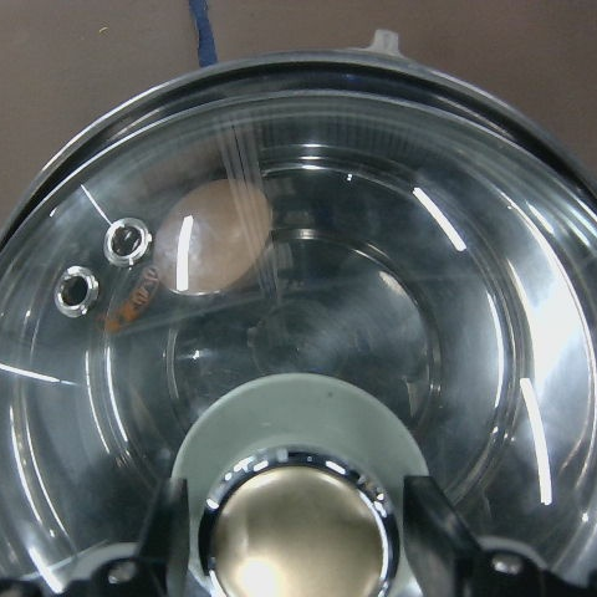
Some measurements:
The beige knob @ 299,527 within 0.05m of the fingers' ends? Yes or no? yes
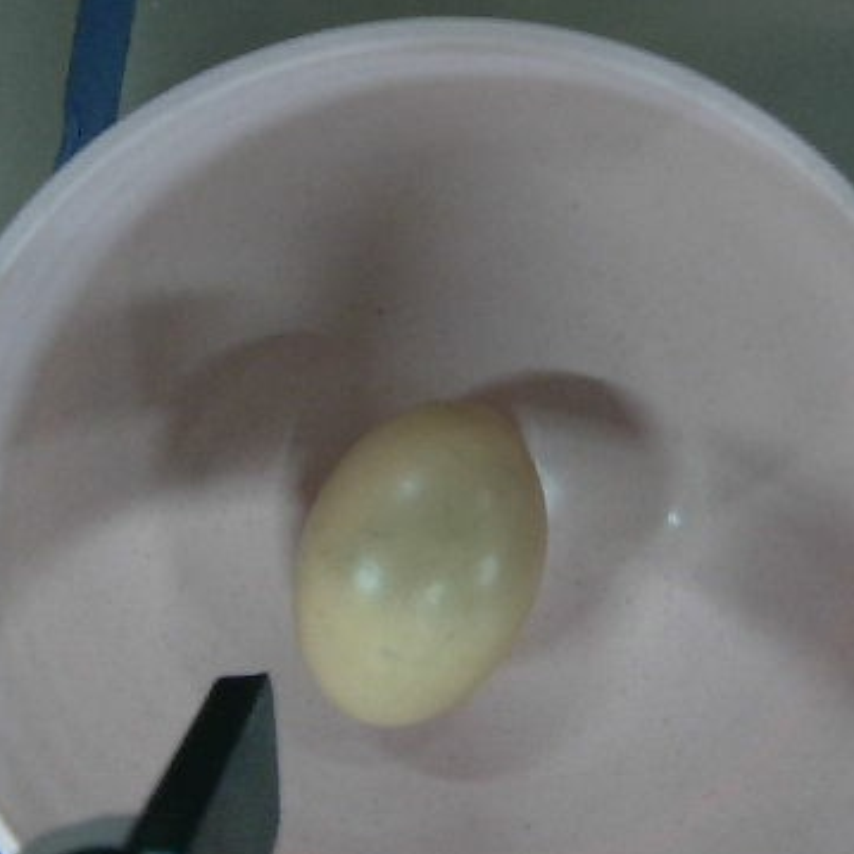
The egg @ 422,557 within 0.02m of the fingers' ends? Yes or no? no
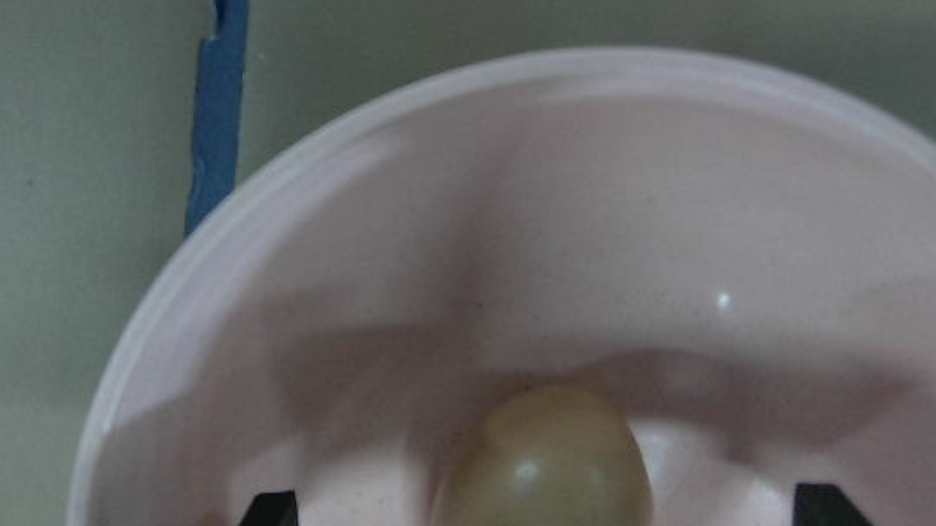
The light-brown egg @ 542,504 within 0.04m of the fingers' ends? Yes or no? yes
